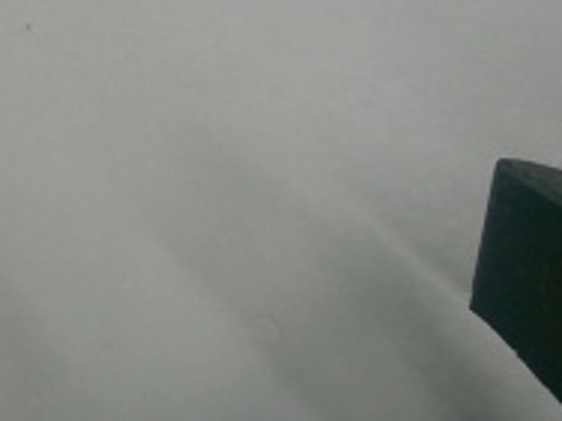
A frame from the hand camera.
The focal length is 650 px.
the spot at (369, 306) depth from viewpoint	13.4cm.
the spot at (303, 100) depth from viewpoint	15.3cm.
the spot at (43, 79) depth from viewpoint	16.7cm.
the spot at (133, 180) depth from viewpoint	15.2cm.
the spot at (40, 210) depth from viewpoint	15.3cm.
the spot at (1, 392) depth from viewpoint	13.8cm.
